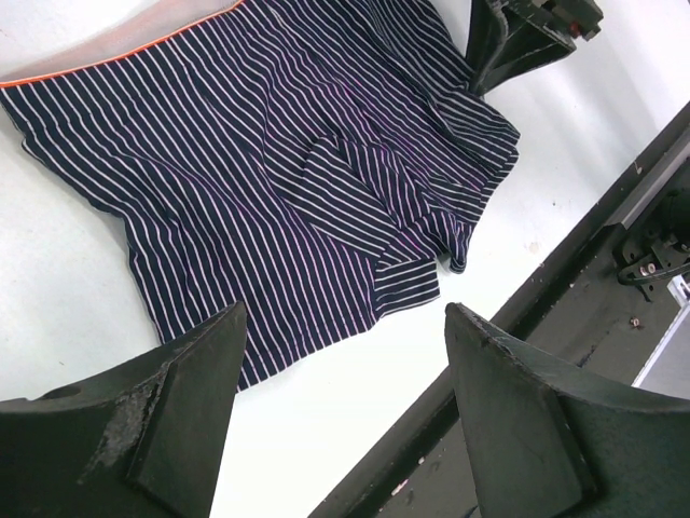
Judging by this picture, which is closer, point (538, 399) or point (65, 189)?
point (538, 399)

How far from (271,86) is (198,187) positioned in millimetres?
91

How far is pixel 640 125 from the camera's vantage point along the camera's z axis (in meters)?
0.46

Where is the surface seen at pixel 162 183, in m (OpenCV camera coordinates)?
(-0.112, -0.047, 0.251)

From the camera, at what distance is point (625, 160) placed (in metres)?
0.44

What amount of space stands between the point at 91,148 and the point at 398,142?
0.21m

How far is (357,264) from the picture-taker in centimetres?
30.2

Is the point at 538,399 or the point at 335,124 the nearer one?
the point at 538,399

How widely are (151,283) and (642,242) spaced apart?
45.2cm

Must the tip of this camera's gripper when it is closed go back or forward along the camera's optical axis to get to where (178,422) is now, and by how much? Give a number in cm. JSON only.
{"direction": "back", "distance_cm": 5.9}

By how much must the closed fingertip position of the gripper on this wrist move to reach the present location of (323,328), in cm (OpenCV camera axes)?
(-1.5, 2.8, 14.3)

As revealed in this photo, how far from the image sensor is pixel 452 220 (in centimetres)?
32.3

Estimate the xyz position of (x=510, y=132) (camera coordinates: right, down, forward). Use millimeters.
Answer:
(138, -111, 357)

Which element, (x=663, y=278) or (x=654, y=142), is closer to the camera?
(x=663, y=278)

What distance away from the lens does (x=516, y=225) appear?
37.3 cm

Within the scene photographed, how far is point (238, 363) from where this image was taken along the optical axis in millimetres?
140

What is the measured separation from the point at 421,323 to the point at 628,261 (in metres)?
0.24

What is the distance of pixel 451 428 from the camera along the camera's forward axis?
0.33 meters

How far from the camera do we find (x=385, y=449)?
30.7 centimetres

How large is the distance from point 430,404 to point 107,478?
290mm

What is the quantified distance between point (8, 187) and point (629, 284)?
0.50 m

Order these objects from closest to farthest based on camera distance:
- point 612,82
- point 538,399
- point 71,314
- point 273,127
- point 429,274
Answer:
1. point 538,399
2. point 71,314
3. point 273,127
4. point 429,274
5. point 612,82

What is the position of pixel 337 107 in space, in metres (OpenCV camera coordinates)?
(-0.008, -0.115, 0.313)

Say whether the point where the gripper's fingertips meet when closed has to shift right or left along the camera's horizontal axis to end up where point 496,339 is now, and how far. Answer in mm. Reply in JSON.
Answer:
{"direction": "right", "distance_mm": 39}

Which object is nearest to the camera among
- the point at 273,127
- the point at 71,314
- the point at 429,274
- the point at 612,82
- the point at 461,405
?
the point at 461,405

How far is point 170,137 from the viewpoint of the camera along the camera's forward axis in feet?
0.87

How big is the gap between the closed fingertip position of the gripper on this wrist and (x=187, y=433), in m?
0.07
